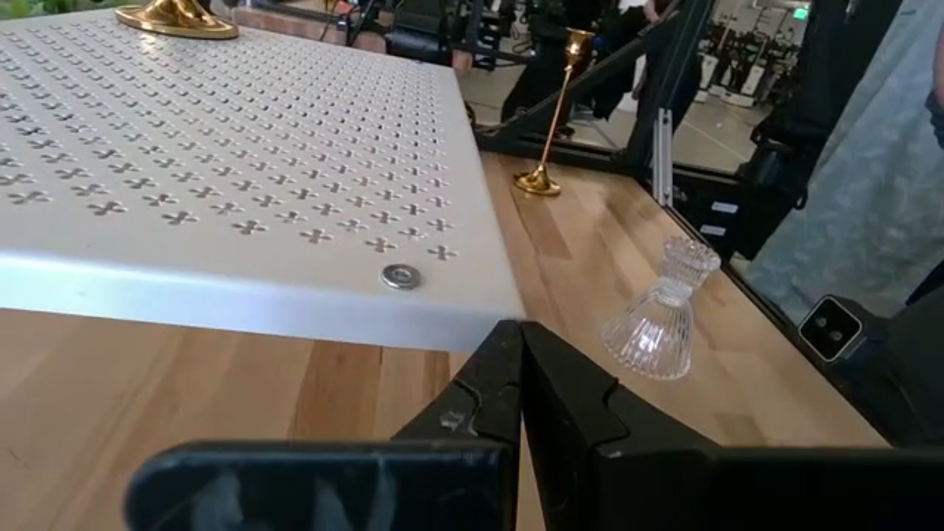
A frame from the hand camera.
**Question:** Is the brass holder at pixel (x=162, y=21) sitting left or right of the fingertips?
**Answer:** Hmm, left.

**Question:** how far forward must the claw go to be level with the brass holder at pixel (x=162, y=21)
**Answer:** That'd be 17.4 cm.

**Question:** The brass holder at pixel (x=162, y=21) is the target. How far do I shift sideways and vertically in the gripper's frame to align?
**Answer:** Move the gripper 17.1 cm to the left and 9.3 cm up.

